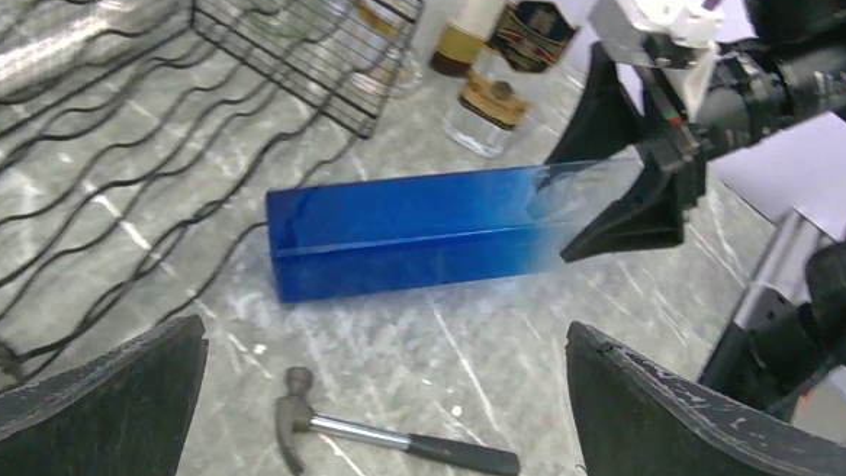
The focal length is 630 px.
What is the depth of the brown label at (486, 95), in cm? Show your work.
True span ≈ 6.0 cm
Endpoints: (466, 84), (523, 116)
Apparent span = √((523 - 466)² + (116 - 84)²) = 65 px
Distance = focal length × true span / apparent span = 630 × 6.0 / 65 = 58.2 cm
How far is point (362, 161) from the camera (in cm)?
55.4
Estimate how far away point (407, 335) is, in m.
0.463
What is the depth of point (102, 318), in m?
0.388
